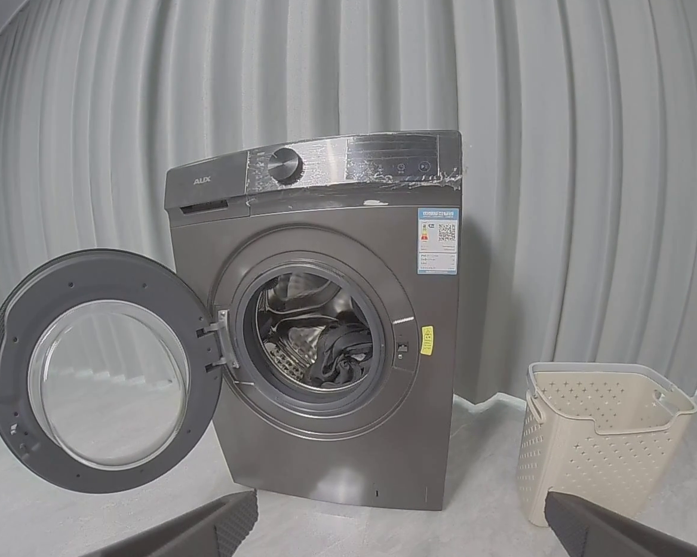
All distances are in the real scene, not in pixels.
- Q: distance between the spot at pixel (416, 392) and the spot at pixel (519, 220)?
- approx. 30.1 in
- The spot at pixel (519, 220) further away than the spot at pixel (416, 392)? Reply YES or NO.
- YES
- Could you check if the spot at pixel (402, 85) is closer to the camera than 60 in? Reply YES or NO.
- YES
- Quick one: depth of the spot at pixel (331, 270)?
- approx. 22.4 in
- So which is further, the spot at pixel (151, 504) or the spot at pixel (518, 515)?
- the spot at pixel (151, 504)
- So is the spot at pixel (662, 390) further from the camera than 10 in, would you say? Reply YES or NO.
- YES
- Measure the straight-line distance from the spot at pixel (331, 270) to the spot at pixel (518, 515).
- approx. 29.3 in
